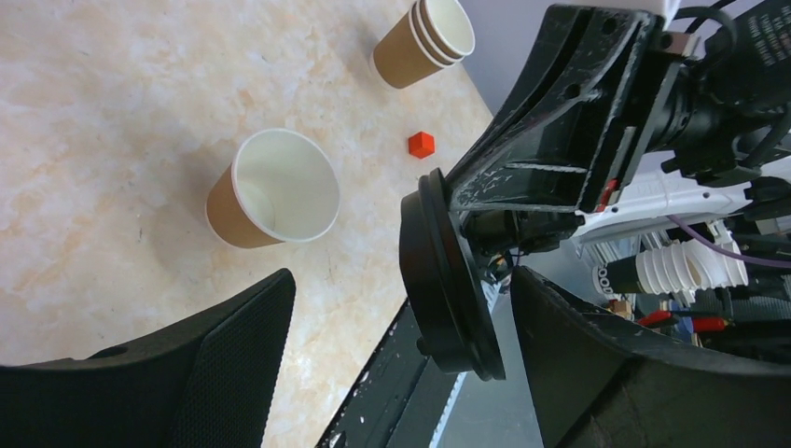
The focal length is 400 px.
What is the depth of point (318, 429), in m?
0.363
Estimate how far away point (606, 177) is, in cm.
21.2
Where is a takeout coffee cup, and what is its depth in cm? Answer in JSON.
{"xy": [272, 203], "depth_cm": 37.9}
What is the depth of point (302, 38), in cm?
46.6
